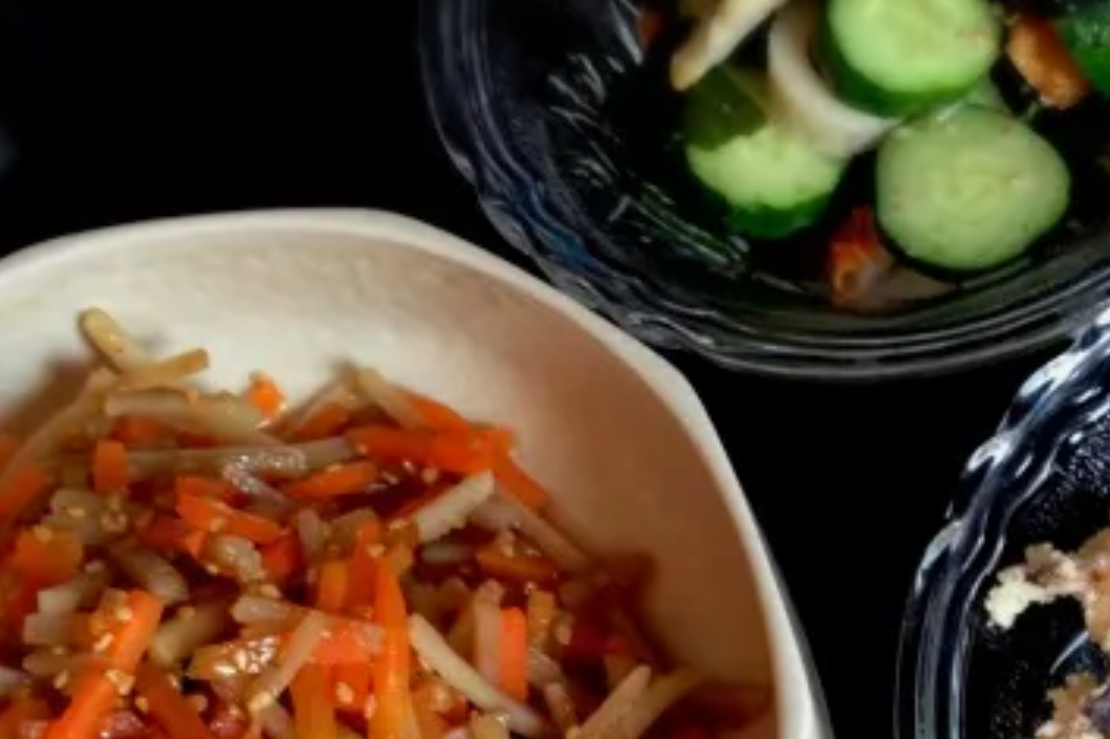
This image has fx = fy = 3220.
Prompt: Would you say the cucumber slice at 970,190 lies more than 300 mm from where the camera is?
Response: Yes

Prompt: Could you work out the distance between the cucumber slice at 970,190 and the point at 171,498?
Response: 125 mm

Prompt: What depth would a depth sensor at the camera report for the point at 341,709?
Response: 450 mm

